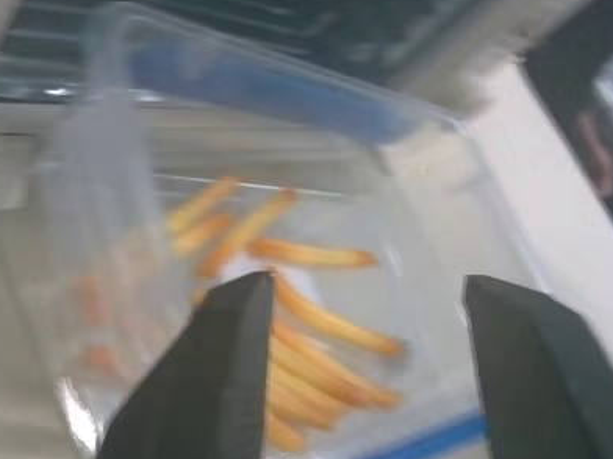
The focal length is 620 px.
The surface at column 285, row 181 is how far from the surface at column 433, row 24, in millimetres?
126 mm.
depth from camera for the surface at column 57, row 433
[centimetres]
18.9 cm.
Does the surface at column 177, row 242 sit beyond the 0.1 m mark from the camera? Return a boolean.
True
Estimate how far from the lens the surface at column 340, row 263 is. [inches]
11.6 in.
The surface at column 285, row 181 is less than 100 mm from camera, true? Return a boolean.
False
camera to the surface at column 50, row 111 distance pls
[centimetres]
20.5 cm.
